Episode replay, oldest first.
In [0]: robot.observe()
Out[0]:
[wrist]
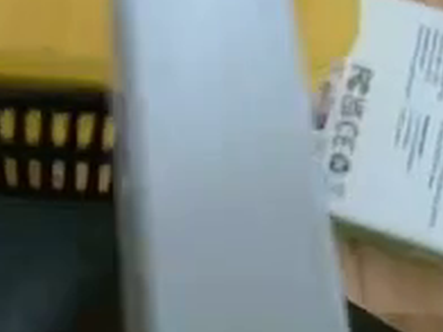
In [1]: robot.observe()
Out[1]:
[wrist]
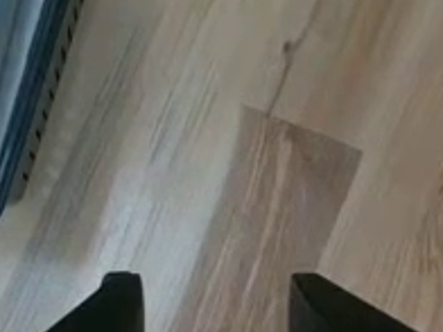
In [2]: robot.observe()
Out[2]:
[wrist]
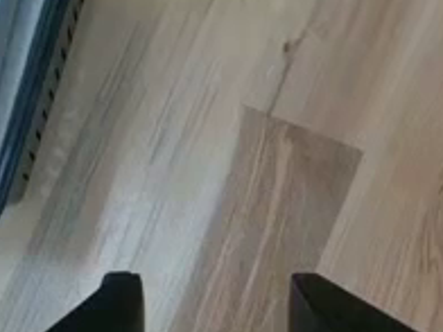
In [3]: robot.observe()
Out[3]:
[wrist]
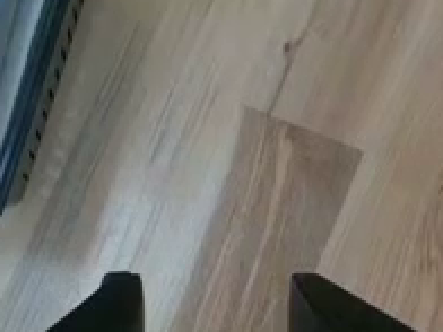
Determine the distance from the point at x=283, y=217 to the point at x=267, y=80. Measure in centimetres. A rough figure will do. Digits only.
5

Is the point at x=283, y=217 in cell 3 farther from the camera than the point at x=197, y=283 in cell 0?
Yes.

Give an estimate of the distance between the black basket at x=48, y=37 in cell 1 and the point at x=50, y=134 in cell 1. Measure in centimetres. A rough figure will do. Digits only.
5

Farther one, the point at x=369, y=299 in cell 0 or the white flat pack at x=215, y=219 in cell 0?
point at x=369, y=299 in cell 0

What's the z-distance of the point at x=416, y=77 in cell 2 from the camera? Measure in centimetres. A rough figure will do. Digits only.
24

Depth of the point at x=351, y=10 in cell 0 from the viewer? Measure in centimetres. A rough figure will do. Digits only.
19

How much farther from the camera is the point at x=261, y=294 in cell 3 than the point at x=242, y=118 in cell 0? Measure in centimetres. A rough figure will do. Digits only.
16

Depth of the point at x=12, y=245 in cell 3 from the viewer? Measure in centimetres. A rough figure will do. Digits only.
23

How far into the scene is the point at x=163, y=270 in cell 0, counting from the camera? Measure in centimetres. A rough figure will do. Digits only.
6

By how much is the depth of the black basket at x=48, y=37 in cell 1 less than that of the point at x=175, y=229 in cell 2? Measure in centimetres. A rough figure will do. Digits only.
3

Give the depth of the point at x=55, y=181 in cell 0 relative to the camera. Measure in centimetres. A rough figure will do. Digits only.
22

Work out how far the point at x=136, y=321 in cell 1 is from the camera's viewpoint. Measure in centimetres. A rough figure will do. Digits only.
9

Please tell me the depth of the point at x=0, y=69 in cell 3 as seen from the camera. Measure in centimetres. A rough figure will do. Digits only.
22

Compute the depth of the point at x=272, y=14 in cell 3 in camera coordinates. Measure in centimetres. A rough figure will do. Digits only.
25

